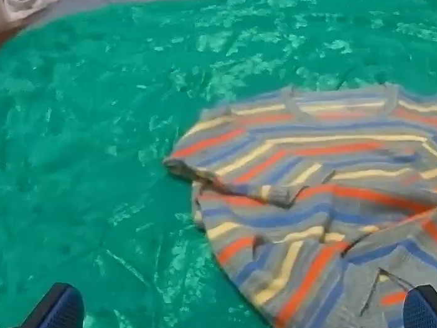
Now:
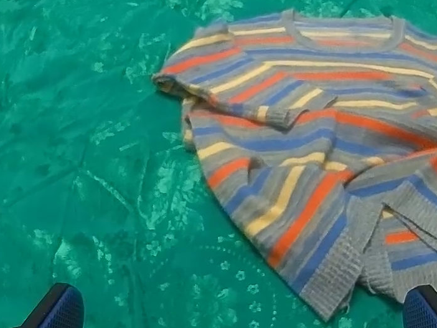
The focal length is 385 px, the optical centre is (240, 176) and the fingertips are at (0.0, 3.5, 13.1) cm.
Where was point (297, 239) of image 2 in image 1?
[299, 307]
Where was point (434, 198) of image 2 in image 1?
[427, 258]
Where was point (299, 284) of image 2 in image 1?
out of view
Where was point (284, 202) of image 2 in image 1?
[286, 274]
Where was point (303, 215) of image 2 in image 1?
[304, 285]
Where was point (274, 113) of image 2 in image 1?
[275, 192]
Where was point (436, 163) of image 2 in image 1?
[428, 226]
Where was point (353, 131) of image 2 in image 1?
[349, 203]
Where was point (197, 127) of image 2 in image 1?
[206, 209]
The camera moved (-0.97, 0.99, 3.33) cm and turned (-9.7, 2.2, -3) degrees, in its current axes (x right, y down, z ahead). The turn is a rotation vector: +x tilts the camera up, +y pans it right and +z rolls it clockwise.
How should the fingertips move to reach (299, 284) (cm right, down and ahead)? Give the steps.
Match in image 1: out of view, so can't triangulate
Estimated depth ≈ 27.2 cm
Right of the camera ≈ 4.3 cm
Down from the camera ≈ 7.9 cm
From the fingertips = (right, down, depth) - fingertips = (4.3, 7.9, 27.2) - (0.0, 3.5, 13.1) = (4.3, 4.4, 14.1) cm
Between the fingers? no
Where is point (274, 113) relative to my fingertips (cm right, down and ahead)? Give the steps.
Match in image 1: (275, 192)
Lens distortion: small
Corrected for the turn = (275, 192) rotated by (9.7, -2.2, 3) degrees = (261, 128)
Parallax in y = 128 - 113 = 15 px
Pixels from centre = 128 - 176 = -48 px
Depth = (focal length · move down - pixels from centre · move ahead) / parallax = (385 · 0.99 - (-48) · 3.33) / 15 = (381.15 - (-159.84)) / 15 = 540.99 / 15 = 36.1 cm
Right of the camera = (x - centre x) · depth / focal length = (274 - 240) · 36.1 / 385 = 3.2 cm
Down from the camera = (y - centre y) · depth / focal length = (113 - 176) · 36.1 / 385 = -5.9 cm
From the fingertips = (right, down, depth) - fingertips = (3.2, -5.9, 36.1) - (0.0, 3.5, 13.1) = (3.2, -9.4, 23.0) cm
Between the fingers? no
